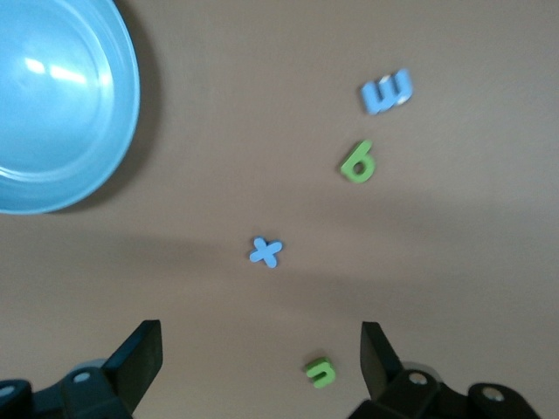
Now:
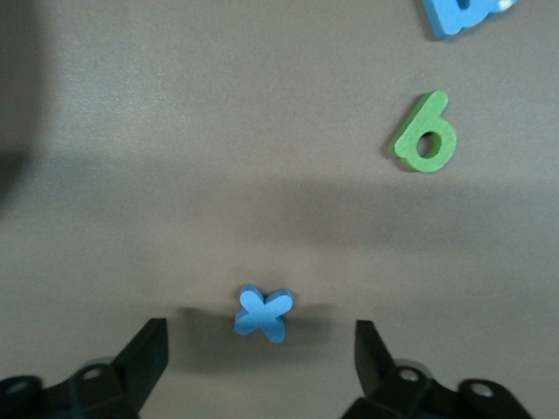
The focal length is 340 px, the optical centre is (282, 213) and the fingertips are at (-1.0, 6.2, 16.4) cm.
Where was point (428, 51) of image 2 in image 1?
[362, 119]
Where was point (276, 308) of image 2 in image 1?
[273, 249]
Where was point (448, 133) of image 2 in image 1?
[370, 163]
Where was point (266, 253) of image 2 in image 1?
[270, 219]
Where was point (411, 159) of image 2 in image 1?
[350, 175]
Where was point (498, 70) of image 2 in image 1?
[399, 132]
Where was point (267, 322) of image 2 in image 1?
[267, 256]
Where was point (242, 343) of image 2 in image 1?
[252, 266]
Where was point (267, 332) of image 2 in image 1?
[267, 261]
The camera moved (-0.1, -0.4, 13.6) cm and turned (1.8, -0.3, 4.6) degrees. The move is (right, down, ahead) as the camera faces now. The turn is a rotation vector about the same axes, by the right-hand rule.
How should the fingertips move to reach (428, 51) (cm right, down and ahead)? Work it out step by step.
In image 1: (362, 119)
Lens distortion: small
With the camera's turn undone = (362, 119) rotated by (-1.8, 0.3, -4.6) degrees = (356, 124)
Shift in y = 124 - 51 = 73 px
Pixels from centre = 124 - 213 = -89 px
Depth = (focal length × move down - pixels from centre × move ahead) / shift = (340 × (-0.4) - (-89) × 13.6) / 73 = (-136 - (-1210.4)) / 73 = 1074.4 / 73 = 14.7 cm
Right of the camera = (x - centre x) × depth / focal length = (428 - 282) × 14.7 / 340 = 6.3 cm
Down from the camera = (y - centre y) × depth / focal length = (51 - 213) × 14.7 / 340 = -7.0 cm
Offset = (right, down, depth) - fingertips = (6.3, -7.0, 14.7) - (-1.0, 6.2, 16.4) = (7.3, -13.2, -1.7) cm
Between the fingers? no
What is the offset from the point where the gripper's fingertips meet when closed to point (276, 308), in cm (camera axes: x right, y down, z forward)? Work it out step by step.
In image 1: (273, 249)
Lens distortion: small
With the camera's turn undone = (273, 249) rotated by (-1.8, 0.3, -4.6) degrees = (278, 260)
Shift in y = 260 - 308 = -48 px
Pixels from centre = 260 - 213 = 47 px
Depth = (focal length × move down - pixels from centre × move ahead) / shift = (340 × (-0.4) - 47 × 13.6) / (-48) = (-136 - 639.2) / (-48) = -775.2 / (-48) = 16.2 cm
Right of the camera = (x - centre x) × depth / focal length = (276 - 282) × 16.2 / 340 = -0.3 cm
Down from the camera = (y - centre y) × depth / focal length = (308 - 213) × 16.2 / 340 = 4.5 cm
Offset = (right, down, depth) - fingertips = (-0.3, 4.5, 16.2) - (-1.0, 6.2, 16.4) = (0.7, -1.7, -0.2) cm
Between the fingers? maybe
